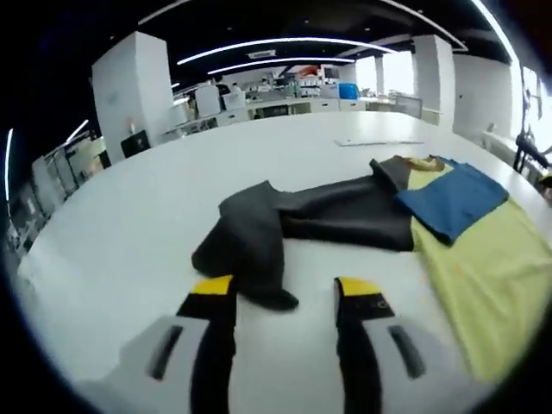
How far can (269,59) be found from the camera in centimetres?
505.2

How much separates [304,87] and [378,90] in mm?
2721

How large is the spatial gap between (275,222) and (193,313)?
101 millimetres

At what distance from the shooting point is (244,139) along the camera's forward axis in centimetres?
54.1

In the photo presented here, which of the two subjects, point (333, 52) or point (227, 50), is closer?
point (227, 50)

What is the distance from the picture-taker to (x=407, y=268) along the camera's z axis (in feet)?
0.40

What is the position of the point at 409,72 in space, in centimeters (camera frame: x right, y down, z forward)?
(379.8, -393.5, 337.8)

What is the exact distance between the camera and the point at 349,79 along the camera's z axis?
18.618ft

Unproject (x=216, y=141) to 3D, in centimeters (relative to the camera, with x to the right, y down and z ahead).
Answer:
(-24.1, -22.3, 60.1)

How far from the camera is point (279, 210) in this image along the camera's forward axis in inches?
6.86

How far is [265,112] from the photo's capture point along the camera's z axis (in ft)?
9.77

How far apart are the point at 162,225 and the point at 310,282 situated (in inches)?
8.36

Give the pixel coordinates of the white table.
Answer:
(130, 216)

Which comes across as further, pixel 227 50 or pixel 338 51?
pixel 338 51

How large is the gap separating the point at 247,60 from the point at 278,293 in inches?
280.14

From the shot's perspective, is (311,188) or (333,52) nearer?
(311,188)

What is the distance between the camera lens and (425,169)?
9.90 inches

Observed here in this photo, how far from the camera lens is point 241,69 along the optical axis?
5204mm
